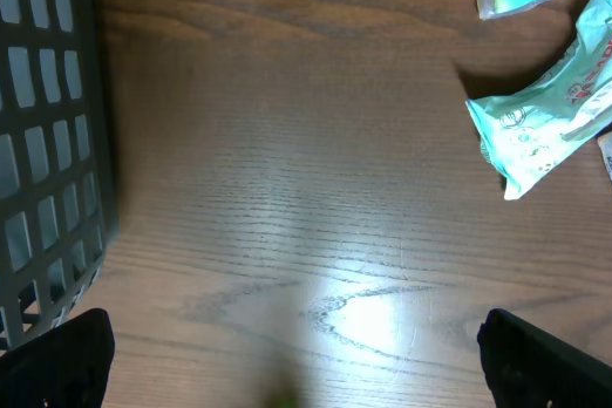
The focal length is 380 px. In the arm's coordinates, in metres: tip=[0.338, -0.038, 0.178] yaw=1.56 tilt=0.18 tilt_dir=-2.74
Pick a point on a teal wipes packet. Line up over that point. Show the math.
Teal wipes packet: at (536, 124)
Spot straight below the gripper: (310, 168)
Offset right in the image ≈ 0.130 m
Offset up in the image ≈ 0.037 m
Image right, in the arm's axes = (cos(yaw), sin(yaw)) = (cos(1.56), sin(1.56)) = (0.011, 1.000)
Image up, in the arm's axes = (-sin(yaw), cos(yaw)) = (-1.000, 0.011)
Move = offset right × image right + offset up × image up = 0.130 × (0.011, 1.000) + 0.037 × (-1.000, 0.011) = (-0.036, 0.130) m
Goal = tip + move = (0.338, -0.038) + (-0.036, 0.130) = (0.302, 0.092) m
Distance to move = √((-0.036)² + 0.130²) = 0.135 m
Lined up before the move (within 0.02 m)? 0.135 ≥ 0.02, so no
